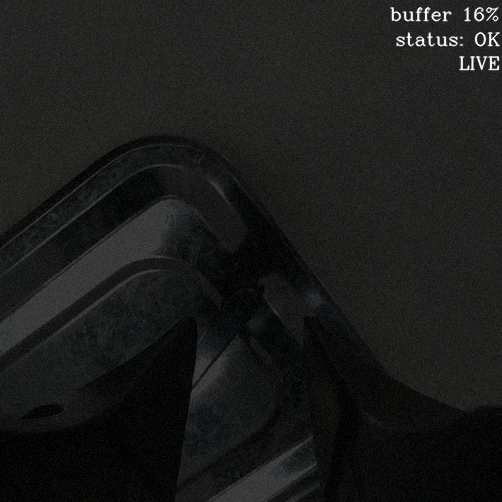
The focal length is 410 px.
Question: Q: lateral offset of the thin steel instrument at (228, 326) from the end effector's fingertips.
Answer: 10 millimetres to the left

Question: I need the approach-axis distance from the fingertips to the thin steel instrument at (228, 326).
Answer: 7 millimetres

